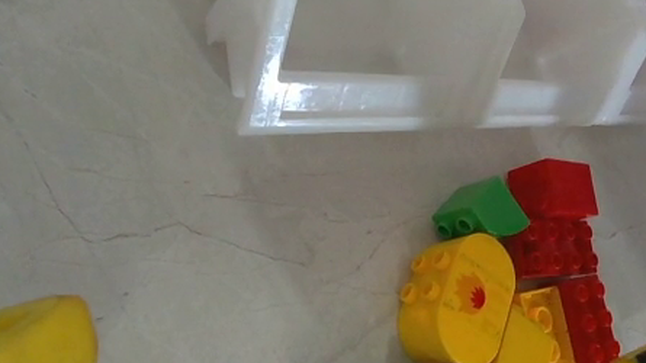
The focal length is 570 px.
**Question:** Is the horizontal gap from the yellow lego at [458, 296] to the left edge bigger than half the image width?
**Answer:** Yes.

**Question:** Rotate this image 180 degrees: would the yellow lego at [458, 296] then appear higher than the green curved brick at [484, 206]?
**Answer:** Yes.

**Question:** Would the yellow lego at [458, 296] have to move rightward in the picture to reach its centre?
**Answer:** No.

